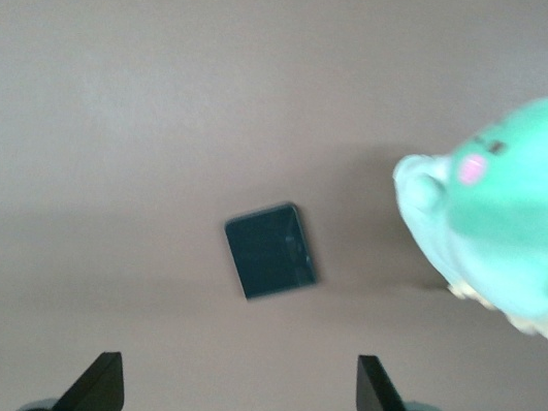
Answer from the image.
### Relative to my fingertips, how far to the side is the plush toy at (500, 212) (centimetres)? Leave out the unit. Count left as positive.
-13.2

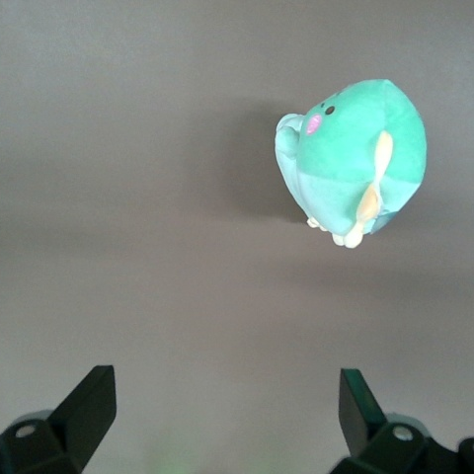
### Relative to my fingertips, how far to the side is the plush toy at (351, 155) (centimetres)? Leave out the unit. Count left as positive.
-8.1

